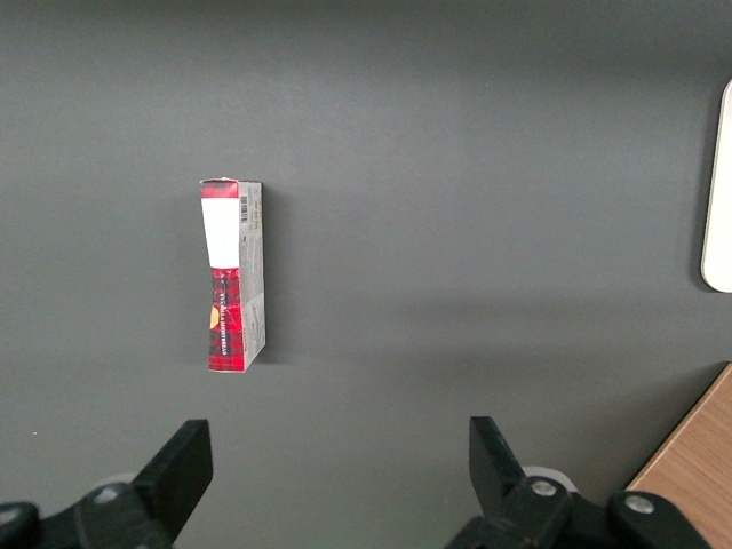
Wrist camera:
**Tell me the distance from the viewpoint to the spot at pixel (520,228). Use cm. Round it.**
Somewhere near 53 cm.

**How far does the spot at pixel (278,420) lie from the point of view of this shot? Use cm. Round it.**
That's 58 cm.

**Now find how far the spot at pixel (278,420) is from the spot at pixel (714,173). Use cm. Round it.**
I get 61 cm.

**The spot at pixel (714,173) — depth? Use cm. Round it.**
Estimated at 51 cm.

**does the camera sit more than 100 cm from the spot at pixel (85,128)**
No

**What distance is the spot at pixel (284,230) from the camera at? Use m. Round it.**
Maybe 0.53 m.

